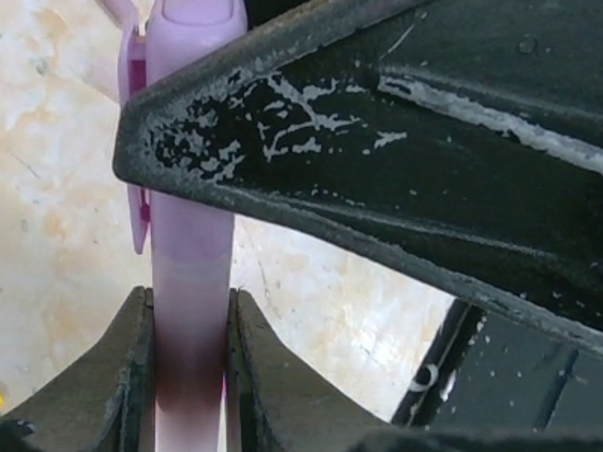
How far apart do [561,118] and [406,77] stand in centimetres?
2.0

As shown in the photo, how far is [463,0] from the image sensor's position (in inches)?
3.04

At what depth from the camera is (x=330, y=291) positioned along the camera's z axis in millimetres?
369

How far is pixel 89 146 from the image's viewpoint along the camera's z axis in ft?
1.089

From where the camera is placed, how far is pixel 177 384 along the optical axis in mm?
128

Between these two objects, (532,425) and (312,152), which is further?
(532,425)

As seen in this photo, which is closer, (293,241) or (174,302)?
(174,302)

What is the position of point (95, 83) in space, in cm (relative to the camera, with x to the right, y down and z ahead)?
(-11.2, -7.7, 34.0)

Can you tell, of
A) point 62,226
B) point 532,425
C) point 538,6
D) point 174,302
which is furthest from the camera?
point 532,425

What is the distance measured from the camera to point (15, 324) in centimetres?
30.1

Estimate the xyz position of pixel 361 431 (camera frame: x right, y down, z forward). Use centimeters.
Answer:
(0.6, 2.4, 7.7)

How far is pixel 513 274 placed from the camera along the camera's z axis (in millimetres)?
96

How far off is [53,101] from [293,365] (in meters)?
0.278

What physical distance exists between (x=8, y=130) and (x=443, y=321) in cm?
26.4

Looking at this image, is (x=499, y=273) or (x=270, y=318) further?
(x=270, y=318)

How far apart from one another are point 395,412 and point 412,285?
0.071m

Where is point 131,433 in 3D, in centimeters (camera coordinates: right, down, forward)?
(-2.6, 3.2, 9.8)

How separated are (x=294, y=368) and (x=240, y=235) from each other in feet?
0.848

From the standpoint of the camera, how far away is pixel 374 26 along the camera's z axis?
0.078m

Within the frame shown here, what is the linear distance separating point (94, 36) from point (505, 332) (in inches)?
11.37

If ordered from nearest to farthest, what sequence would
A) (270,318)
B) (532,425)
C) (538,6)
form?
1. (538,6)
2. (270,318)
3. (532,425)

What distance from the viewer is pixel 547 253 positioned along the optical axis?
10.0cm

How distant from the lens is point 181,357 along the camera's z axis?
123 millimetres
